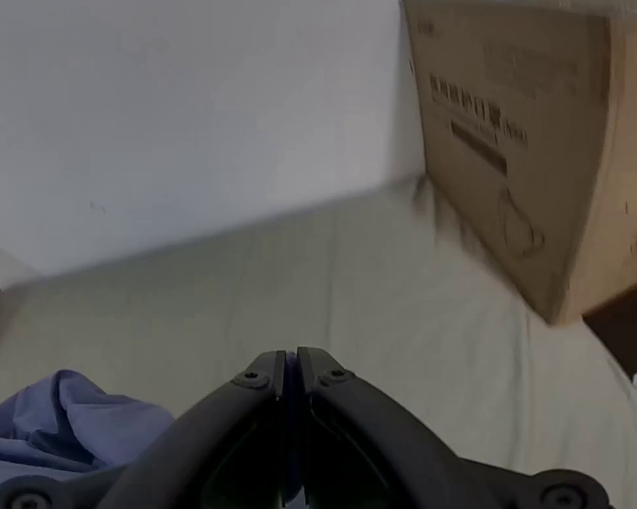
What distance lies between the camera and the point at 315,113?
34.62 inches

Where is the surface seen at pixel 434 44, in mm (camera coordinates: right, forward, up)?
(234, 616, 398)

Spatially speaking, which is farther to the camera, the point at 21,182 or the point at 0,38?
the point at 21,182

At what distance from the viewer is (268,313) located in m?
0.701

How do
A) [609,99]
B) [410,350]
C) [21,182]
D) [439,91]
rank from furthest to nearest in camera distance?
[21,182], [439,91], [410,350], [609,99]

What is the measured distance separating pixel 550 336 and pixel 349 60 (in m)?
0.738

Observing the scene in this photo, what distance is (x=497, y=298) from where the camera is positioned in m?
0.615

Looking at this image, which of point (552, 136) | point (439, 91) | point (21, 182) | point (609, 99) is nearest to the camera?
point (609, 99)

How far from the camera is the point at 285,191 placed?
100.0 cm

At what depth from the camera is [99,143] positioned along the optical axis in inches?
31.71

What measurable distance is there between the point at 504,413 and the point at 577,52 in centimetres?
46.2

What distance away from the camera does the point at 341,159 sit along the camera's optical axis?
0.974 metres

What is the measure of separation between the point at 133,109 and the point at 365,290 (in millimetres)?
684

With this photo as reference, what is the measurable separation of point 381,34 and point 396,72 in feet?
0.358

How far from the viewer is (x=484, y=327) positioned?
57.4 cm

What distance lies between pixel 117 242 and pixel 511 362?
1.026 metres

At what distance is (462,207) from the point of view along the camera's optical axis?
2.491 feet

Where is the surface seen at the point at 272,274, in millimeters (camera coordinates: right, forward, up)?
(-97, 788, -43)

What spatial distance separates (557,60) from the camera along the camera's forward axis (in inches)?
12.92

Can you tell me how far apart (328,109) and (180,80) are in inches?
14.75

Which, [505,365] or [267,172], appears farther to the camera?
[267,172]

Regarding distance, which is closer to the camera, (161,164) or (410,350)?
(410,350)

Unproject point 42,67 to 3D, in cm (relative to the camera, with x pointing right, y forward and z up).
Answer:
(-67.6, 65.0, 43.1)
